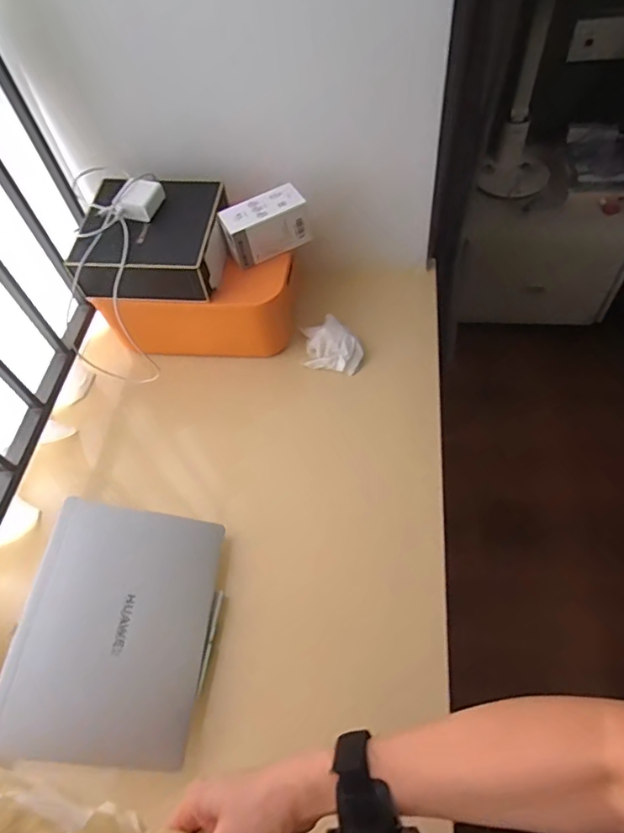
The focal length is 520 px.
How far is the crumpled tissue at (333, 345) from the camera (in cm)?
95.2
